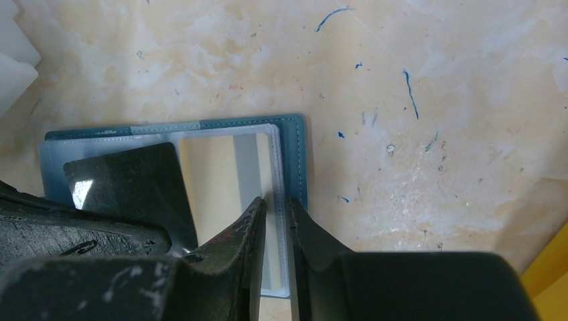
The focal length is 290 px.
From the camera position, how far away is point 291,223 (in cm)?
10.9

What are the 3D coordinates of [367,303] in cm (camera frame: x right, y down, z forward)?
(0.9, 1.5, 3.1)

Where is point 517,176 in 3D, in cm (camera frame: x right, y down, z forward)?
(11.1, 0.7, 13.7)

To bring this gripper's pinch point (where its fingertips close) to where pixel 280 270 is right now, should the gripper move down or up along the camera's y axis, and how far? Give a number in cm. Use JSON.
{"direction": "down", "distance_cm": 4.1}

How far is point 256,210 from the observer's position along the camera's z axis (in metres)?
0.12

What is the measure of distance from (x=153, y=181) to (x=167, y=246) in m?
0.04

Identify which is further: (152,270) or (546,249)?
(546,249)

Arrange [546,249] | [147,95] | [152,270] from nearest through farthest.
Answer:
[152,270] < [546,249] < [147,95]

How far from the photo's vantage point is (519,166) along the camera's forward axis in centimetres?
13.6

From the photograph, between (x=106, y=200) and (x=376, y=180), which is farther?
(x=106, y=200)

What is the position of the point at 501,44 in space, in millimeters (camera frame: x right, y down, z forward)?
(99, -54, 131)

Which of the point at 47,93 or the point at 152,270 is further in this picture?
the point at 47,93

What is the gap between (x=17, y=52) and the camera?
0.557 feet

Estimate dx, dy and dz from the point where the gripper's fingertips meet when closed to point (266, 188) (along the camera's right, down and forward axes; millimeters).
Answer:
(-6, -6, 9)

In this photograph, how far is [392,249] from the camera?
0.15 meters

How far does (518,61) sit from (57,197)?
10.45 inches

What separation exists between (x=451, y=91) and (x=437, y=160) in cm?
3.4

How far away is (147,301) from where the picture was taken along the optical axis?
0.03m

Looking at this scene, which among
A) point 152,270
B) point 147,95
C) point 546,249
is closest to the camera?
point 152,270

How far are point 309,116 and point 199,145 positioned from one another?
63 millimetres

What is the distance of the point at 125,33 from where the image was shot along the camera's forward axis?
16.5cm

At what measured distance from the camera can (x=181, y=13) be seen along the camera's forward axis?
157 mm

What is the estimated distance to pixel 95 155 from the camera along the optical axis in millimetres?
173

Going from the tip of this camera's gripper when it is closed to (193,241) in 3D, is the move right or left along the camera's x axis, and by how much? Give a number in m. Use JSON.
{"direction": "left", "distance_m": 0.050}

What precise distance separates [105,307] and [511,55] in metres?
0.17

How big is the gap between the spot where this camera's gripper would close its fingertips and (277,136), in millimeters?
35

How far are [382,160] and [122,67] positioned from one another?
15.6 centimetres
